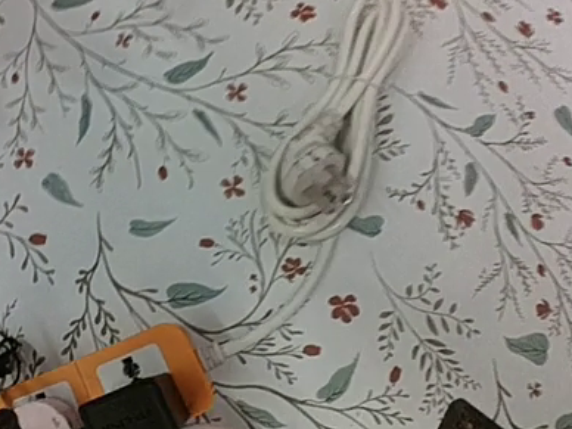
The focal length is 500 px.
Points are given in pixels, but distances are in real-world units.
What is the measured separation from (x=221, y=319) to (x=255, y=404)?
0.050m

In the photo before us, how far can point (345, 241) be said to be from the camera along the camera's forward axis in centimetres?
28.7

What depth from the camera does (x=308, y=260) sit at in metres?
0.281

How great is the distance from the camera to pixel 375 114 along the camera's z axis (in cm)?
28.6

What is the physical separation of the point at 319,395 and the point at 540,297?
0.491ft

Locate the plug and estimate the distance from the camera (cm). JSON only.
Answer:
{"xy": [131, 416], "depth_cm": 17.7}

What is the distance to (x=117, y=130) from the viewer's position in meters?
0.292

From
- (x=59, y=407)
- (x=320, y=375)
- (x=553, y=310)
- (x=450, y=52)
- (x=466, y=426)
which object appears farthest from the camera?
(x=450, y=52)

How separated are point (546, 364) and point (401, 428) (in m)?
0.100

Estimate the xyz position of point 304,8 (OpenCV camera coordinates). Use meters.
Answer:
(0.015, -0.142, 0.330)

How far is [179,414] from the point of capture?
7.59 inches

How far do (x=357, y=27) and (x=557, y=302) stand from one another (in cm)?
21.7

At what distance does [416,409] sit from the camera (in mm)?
263

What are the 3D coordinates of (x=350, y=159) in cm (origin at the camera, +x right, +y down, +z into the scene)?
(3.5, -3.0, 27.4)

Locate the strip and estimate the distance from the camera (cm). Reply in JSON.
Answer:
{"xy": [137, 356], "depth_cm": 22.8}

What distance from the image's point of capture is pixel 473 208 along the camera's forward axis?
0.299 m

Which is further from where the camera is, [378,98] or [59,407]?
[378,98]

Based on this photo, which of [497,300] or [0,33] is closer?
[497,300]

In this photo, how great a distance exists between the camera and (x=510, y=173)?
308 mm
